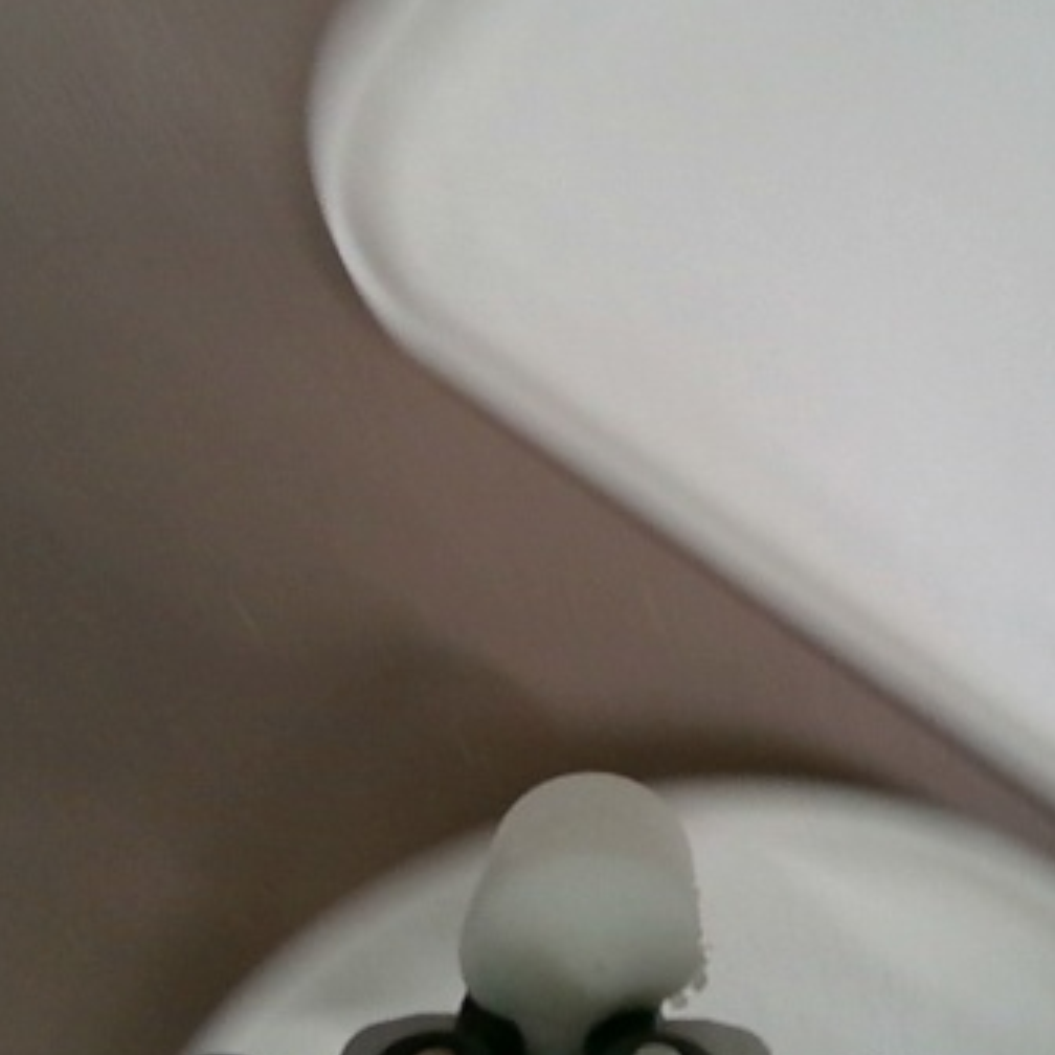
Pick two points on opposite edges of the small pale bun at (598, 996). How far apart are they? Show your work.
Actual span ≈ 2.3 cm
Opposite edges: (474, 1010), (689, 986)
Span in the image = √((689 - 474)² + (1010 - 986)²) = 216 px
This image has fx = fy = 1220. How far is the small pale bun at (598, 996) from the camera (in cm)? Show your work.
Distance from the camera = focal length · actual span / span in the image = 1220 · 2.3 / 216 = 13.0 cm
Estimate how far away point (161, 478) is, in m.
0.192
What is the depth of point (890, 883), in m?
0.198
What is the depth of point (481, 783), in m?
0.200
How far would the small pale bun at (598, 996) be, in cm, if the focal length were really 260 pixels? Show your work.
Distance from the camera = focal length · actual span / span in the image = 260 · 2.3 / 216 = 2.8 cm
